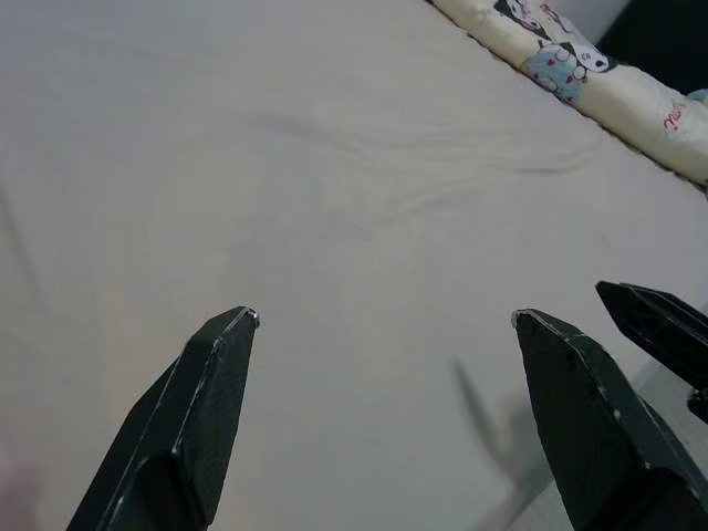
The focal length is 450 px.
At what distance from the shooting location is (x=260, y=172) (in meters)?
0.368

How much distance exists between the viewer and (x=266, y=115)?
1.417 ft

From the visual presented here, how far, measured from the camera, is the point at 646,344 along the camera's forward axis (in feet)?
0.897

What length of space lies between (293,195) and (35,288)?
0.191 m

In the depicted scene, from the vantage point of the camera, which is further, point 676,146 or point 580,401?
point 676,146

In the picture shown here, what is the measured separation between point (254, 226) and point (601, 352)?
10.69 inches

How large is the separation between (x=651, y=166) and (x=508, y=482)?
0.905 m

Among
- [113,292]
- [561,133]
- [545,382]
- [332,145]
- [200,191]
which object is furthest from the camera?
[561,133]

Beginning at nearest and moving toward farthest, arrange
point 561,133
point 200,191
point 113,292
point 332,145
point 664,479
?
point 664,479 < point 113,292 < point 200,191 < point 332,145 < point 561,133

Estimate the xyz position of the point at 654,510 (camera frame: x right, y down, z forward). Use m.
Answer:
(0.044, 0.036, 0.066)

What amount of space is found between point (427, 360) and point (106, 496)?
0.264m

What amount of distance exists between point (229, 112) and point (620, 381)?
1.318ft

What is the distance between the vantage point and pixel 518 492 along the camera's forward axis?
0.903ft

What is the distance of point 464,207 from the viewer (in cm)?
47.9

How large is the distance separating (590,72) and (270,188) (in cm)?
88.2

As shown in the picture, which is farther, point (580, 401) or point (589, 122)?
point (589, 122)

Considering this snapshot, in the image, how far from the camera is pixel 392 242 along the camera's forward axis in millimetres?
379

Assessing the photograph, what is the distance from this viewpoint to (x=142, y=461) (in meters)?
0.064

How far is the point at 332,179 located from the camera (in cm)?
40.5

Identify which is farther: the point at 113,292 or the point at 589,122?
the point at 589,122

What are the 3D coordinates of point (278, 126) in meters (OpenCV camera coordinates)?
(-0.074, -0.132, 0.428)

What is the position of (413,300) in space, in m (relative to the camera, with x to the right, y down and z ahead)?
(0.043, 0.027, 0.342)

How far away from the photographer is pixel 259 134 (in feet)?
1.330
